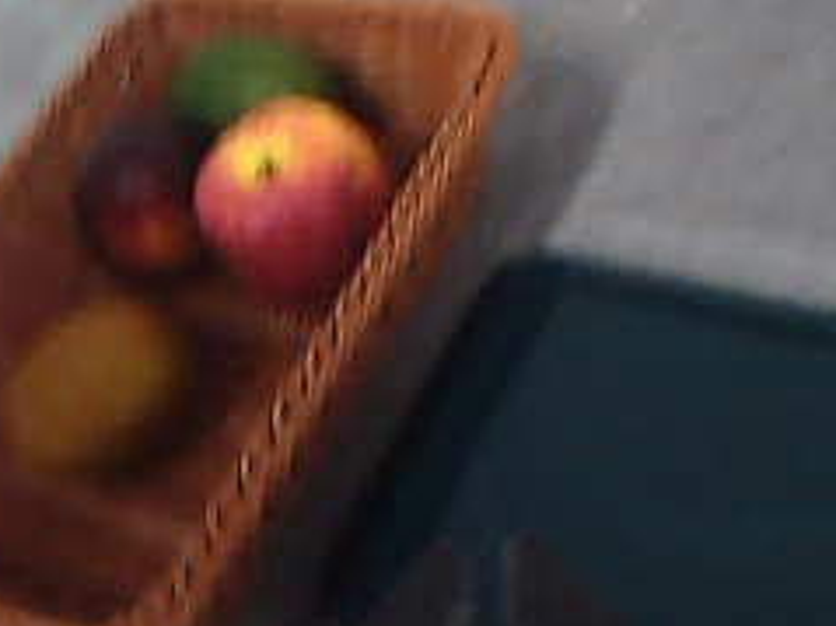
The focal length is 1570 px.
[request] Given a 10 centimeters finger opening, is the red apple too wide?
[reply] Nope
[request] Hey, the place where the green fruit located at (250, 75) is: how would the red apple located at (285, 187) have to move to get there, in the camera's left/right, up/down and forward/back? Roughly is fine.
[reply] Left 2 centimeters / up 4 centimeters / forward 6 centimeters
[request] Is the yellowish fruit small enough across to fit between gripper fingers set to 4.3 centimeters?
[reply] Nope
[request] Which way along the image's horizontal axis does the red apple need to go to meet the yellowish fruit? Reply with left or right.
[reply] Left
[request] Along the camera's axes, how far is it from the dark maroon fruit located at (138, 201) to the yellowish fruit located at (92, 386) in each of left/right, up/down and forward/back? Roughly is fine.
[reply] Left 1 centimeter / down 7 centimeters / back 3 centimeters
